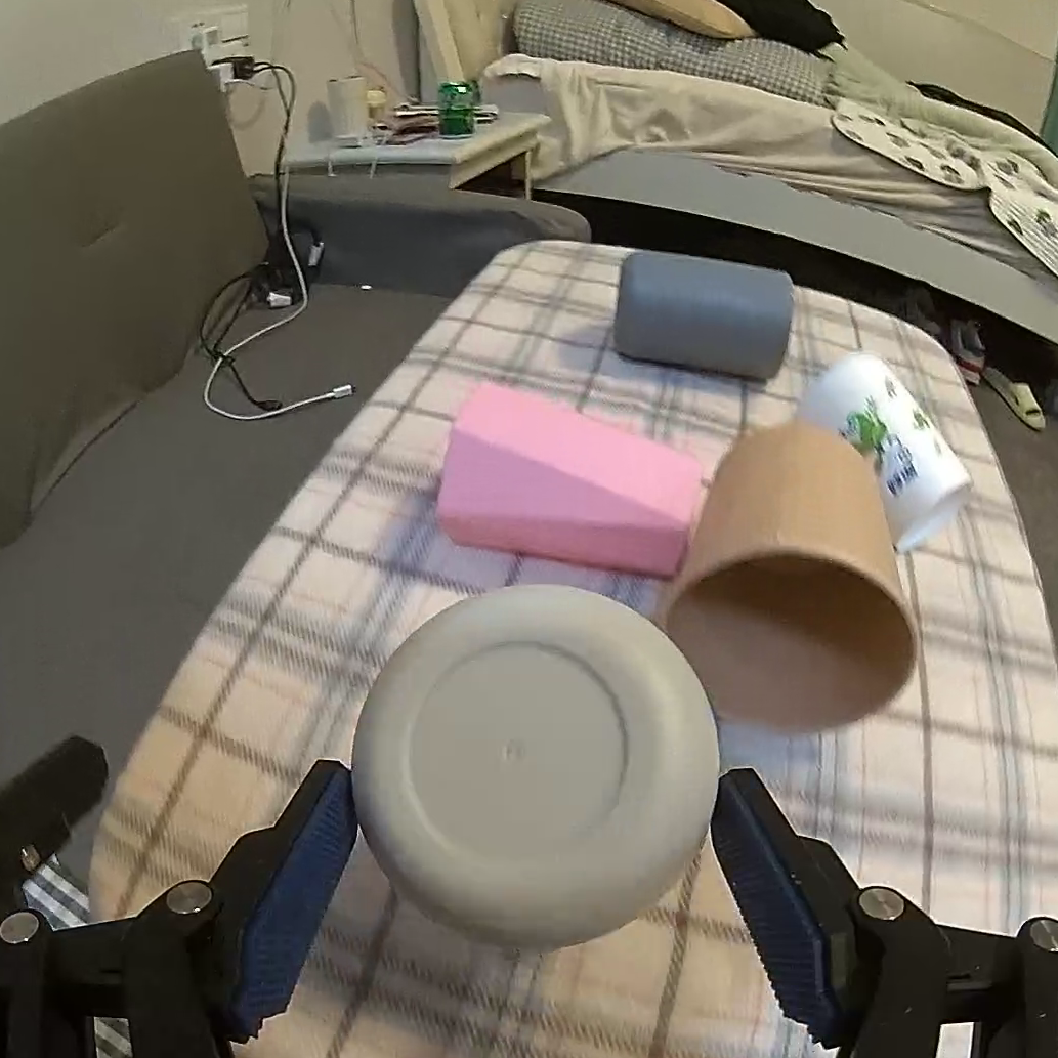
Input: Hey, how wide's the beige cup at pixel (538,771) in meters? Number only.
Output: 0.066
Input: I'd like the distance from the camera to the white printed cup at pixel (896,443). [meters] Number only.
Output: 0.249
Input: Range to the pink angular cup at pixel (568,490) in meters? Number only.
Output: 0.230
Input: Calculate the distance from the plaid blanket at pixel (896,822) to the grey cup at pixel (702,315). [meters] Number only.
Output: 0.277
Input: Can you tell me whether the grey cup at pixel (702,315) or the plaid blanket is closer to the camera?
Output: plaid blanket
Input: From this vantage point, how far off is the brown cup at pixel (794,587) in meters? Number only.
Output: 0.257
